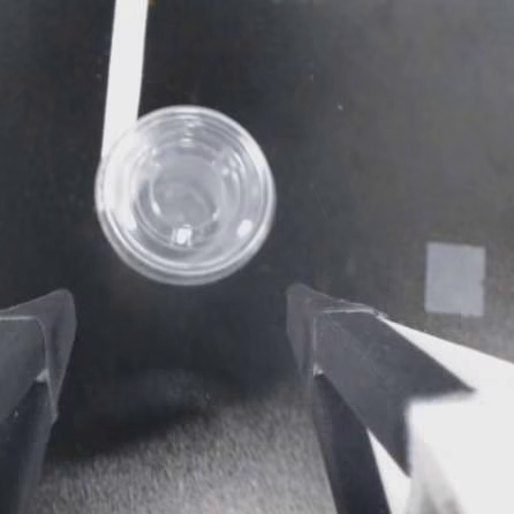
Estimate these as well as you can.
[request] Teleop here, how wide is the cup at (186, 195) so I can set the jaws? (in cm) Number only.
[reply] 5.3
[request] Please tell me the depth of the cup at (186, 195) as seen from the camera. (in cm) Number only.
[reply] 21.3
